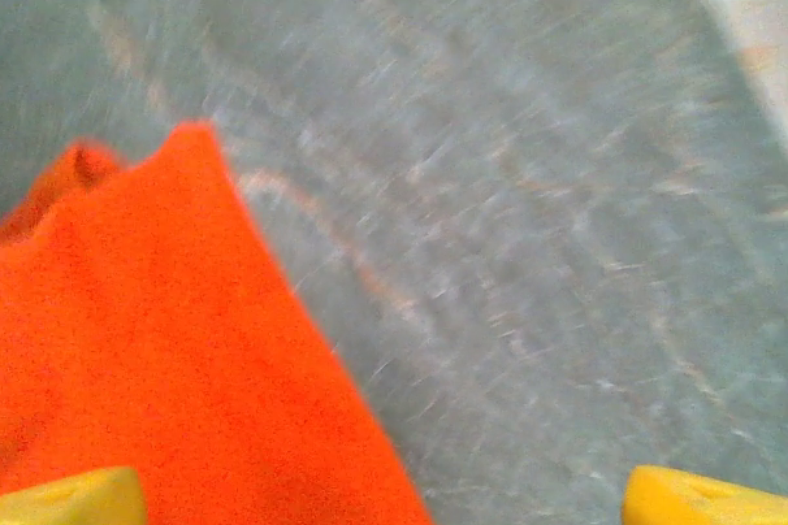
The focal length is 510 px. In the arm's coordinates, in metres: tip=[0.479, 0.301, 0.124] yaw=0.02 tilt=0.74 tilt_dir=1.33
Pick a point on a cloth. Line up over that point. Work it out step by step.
Cloth: at (138, 334)
Going straight down, the gripper lands at: (325, 465)
Error right in the picture ~ -0.063 m
Error up in the picture ~ 0.043 m
Picture right, in the arm's axes = (cos(yaw), sin(yaw)) = (cos(0.02), sin(0.02)) = (1.000, 0.020)
Picture up, in the arm's axes = (-sin(yaw), cos(yaw)) = (-0.020, 1.000)
Move = error right * picture right + error up * picture up = -0.063 * (1.000, 0.020) + 0.043 * (-0.020, 1.000) = (-0.064, 0.042) m
Goal = tip + move = (0.479, 0.301) + (-0.064, 0.042) = (0.415, 0.343) m
Distance to move = sqrt((-0.064)**2 + 0.042**2) = 0.077 m
Lined up before moving (within 0.02 m)? 0.077 >= 0.02, so no
